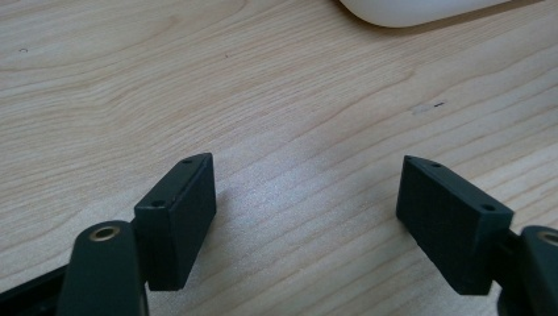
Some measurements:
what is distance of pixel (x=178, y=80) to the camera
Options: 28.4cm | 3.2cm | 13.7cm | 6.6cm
13.7cm
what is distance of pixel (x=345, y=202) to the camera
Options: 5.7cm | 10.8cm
10.8cm
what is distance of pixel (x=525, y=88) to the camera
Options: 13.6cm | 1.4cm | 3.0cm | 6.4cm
13.6cm
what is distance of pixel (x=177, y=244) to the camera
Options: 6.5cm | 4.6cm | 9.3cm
6.5cm
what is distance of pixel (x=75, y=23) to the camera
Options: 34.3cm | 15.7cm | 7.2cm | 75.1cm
15.7cm
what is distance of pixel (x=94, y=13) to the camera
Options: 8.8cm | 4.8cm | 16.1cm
16.1cm
